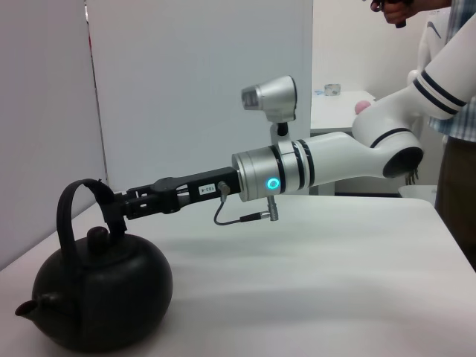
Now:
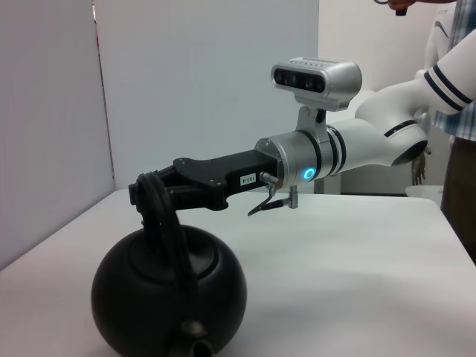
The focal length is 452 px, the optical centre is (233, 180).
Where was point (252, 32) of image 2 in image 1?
[245, 33]
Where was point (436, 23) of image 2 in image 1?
[429, 23]
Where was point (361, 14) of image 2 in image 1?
[354, 15]
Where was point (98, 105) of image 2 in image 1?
[91, 106]
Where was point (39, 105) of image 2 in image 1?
[30, 108]
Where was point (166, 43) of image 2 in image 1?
[159, 44]
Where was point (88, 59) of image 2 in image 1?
[81, 61]
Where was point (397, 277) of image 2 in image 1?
[392, 279]
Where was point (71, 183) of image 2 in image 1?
[64, 185]
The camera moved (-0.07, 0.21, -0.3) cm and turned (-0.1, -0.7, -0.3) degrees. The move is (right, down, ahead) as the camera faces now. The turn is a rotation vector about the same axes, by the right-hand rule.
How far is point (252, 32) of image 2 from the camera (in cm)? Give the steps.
Same point in image 1: (245, 33)
Lens distortion: small
With the camera's turn undone = (245, 33) rotated by (0.1, 0.7, 0.3) degrees = (251, 32)
Parallax in x = 251 - 252 = -1 px, too small to triangulate
Depth: about 78.7 cm
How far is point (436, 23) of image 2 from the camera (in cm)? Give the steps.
Same point in image 1: (429, 23)
Lens distortion: small
With the camera's turn undone = (429, 23) rotated by (0.1, 0.7, 0.3) degrees = (437, 22)
Parallax in x = 437 - 436 = 1 px, too small to triangulate
Depth: about 207.3 cm
